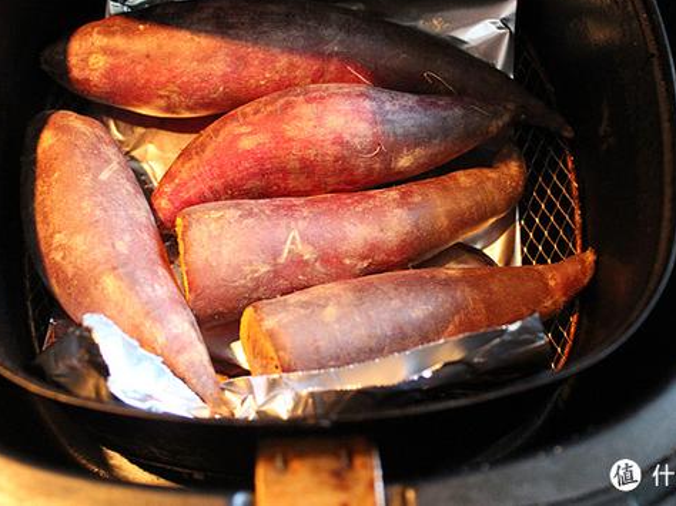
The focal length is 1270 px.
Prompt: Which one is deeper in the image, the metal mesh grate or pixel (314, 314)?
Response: metal mesh grate

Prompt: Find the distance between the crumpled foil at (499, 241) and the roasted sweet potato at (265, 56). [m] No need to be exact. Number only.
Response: 0.11

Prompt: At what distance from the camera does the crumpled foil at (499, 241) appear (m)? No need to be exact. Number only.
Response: 0.47

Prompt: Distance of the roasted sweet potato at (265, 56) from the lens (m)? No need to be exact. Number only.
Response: 0.46

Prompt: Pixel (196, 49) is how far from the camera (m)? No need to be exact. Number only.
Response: 0.46

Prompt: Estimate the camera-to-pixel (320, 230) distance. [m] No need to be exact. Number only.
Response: 0.43

